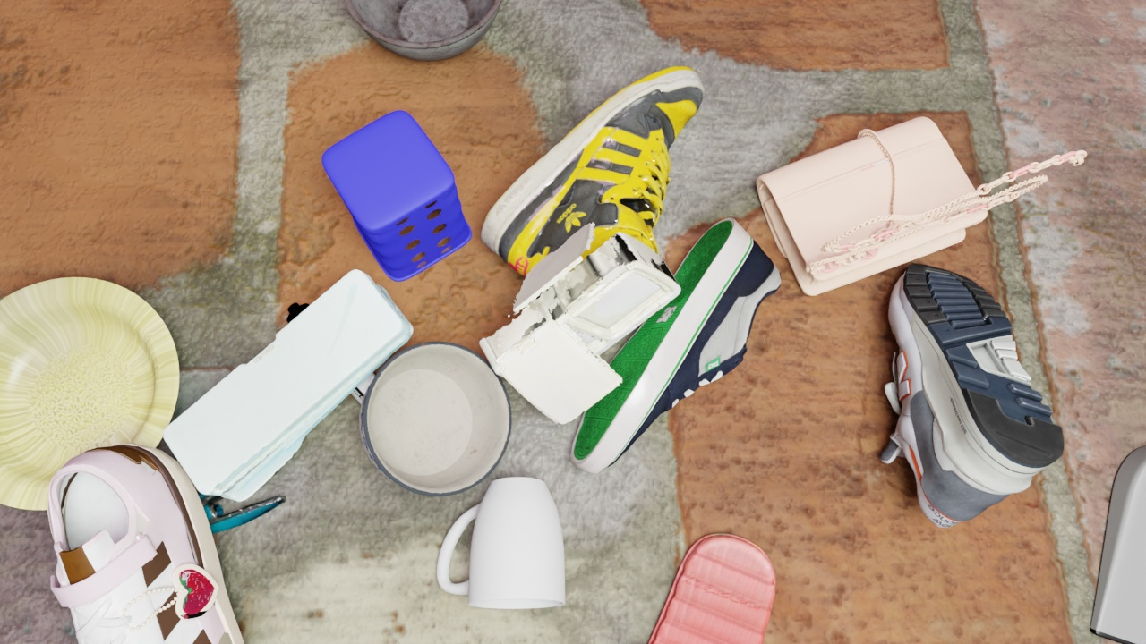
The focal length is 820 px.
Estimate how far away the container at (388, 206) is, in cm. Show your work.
Opposite edges: (363, 126), (440, 260)
Actual size parallel to the image plane ~ 12.6 cm
Size in pixels = sqrt((440 - 363)**2 + (260 - 126)**2) = 155 px
Distance from the camera = focal length * actual size / size in pixels = 820 * 12.6 / 155 = 66.7 cm
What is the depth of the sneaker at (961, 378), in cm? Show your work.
Opposite edges: (944, 270), (944, 527)
Actual size parallel to the image plane ~ 20.2 cm
Size in pixels = 527 - 270 = 257 px
Distance from the camera = focal length * actual size / size in pixels = 820 * 20.2 / 257 = 64.5 cm
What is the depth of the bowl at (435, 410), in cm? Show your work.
Opposite edges: (435, 342), (435, 495)
Actual size parallel to the image plane ~ 11.9 cm
Size in pixels = 495 - 342 = 153 px
Distance from the camera = focal length * actual size / size in pixels = 820 * 11.9 / 153 = 63.8 cm
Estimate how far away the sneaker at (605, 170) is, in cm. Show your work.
Opposite edges: (504, 260), (701, 81)
Actual size parallel to the image plane ~ 22.4 cm
Size in pixels = sqrt((701 - 504)**2 + (260 - 81)**2) = 266 px
Distance from the camera = focal length * actual size / size in pixels = 820 * 22.4 / 266 = 69.1 cm
